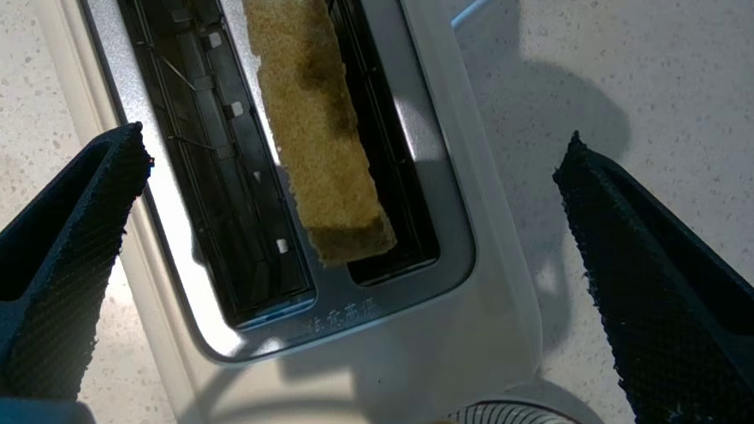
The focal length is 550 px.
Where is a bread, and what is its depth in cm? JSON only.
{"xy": [292, 34], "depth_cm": 15.4}
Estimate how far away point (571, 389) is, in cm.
34.2
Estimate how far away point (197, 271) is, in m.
0.170
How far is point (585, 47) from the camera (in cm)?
33.9
